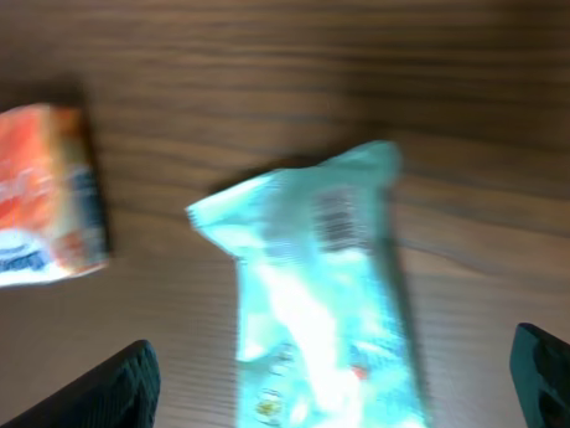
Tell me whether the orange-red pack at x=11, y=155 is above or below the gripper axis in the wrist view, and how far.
Up by 2.9 cm
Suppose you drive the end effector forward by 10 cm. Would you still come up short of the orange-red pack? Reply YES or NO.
NO
